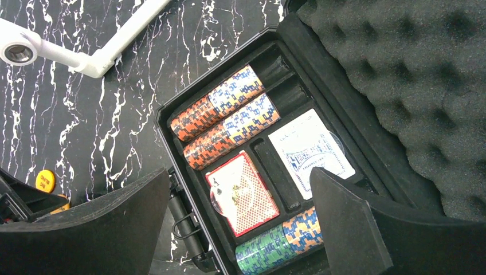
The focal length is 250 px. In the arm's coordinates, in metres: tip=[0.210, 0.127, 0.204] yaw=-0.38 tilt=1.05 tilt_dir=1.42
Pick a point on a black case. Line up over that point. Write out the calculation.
Black case: at (385, 176)
Spot straight below the gripper: (290, 172)
Offset right in the picture ~ 0.098 m
Offset up in the picture ~ -0.004 m
Picture right, in the arm's axes = (cos(yaw), sin(yaw)) = (cos(-0.38), sin(-0.38)) = (0.929, -0.371)
Picture up, in the arm's axes = (-sin(yaw), cos(yaw)) = (0.371, 0.929)
Move = offset right * picture right + offset up * picture up = 0.098 * (0.929, -0.371) + (-0.004) * (0.371, 0.929) = (0.090, -0.040) m
New position = tip + move = (0.210, 0.127) + (0.090, -0.040) = (0.300, 0.087) m
Distance to move = sqrt(0.090**2 + (-0.040)**2) = 0.098 m
Lined up already (within 0.02 m)? 0.098 >= 0.02, so no
